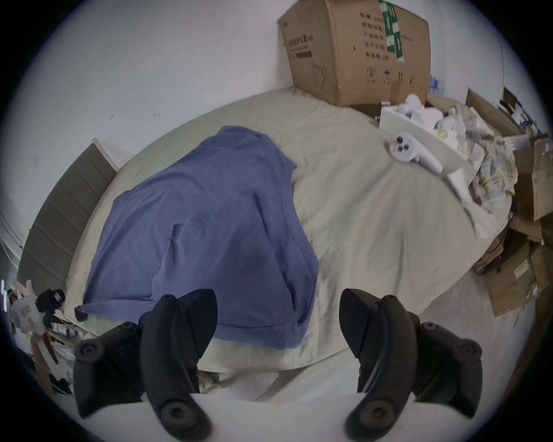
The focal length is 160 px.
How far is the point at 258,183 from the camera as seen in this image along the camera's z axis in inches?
11.23

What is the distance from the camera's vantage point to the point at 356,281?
165 mm

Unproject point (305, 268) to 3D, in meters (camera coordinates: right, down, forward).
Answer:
(0.033, 0.055, 0.184)

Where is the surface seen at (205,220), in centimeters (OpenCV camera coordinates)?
(-12.1, -0.1, 26.3)

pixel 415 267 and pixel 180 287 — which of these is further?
pixel 180 287

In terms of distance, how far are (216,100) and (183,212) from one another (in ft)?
3.060

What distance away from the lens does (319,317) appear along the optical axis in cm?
15.5

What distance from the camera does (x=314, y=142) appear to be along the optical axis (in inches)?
13.46

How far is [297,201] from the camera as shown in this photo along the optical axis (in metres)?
0.251

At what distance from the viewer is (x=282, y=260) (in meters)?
0.196

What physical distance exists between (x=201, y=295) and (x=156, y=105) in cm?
125.2

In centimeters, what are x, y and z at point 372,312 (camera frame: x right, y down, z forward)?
(4.8, 4.6, 6.4)

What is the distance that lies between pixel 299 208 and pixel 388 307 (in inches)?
7.69

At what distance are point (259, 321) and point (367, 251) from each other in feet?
0.502

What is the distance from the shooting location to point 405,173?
0.241 meters

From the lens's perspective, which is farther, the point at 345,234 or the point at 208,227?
the point at 208,227

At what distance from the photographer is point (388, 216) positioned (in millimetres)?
201

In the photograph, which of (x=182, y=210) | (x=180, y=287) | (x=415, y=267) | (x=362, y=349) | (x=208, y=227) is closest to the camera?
(x=362, y=349)

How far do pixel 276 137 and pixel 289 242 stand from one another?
0.304m

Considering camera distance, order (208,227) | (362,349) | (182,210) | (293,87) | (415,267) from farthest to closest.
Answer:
(293,87) → (182,210) → (208,227) → (415,267) → (362,349)

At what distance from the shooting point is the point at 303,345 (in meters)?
0.143

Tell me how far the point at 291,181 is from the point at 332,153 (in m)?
0.115

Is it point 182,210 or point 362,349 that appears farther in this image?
point 182,210
